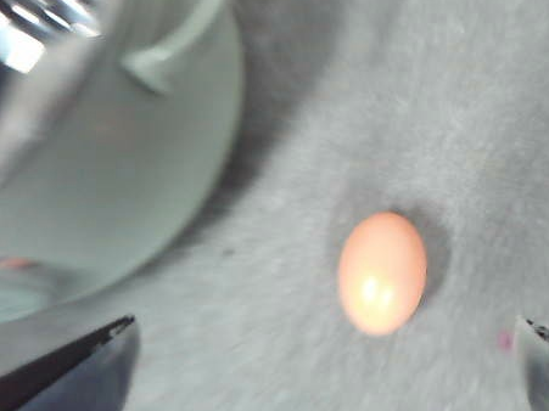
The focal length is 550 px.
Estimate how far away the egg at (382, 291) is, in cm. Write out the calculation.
True span ≈ 5.9 cm
Edges: (382, 213), (382, 335)
Span in pixels = 335 - 213 = 122 px
Distance from the camera = focal length * true span / span in pixels = 550 * 5.9 / 122 = 26.6 cm
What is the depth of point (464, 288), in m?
0.28
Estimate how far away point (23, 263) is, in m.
0.23
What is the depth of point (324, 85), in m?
0.33
